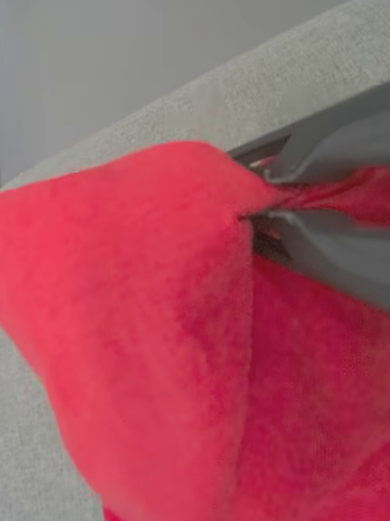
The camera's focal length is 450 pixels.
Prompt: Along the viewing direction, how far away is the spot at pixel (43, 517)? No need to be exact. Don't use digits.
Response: Twenty-eight centimetres.

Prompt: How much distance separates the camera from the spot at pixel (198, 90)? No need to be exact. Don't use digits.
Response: Twenty-six centimetres.

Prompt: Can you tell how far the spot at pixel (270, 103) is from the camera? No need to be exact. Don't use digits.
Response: Twenty-four centimetres.

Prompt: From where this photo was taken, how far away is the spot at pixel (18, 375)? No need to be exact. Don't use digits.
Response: Thirty centimetres.

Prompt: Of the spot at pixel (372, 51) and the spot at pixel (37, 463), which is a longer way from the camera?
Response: The spot at pixel (37, 463).

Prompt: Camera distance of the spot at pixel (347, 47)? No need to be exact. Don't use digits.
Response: Twenty-three centimetres.

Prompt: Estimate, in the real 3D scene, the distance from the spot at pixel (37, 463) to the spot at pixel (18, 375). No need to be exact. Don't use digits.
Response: Five centimetres.

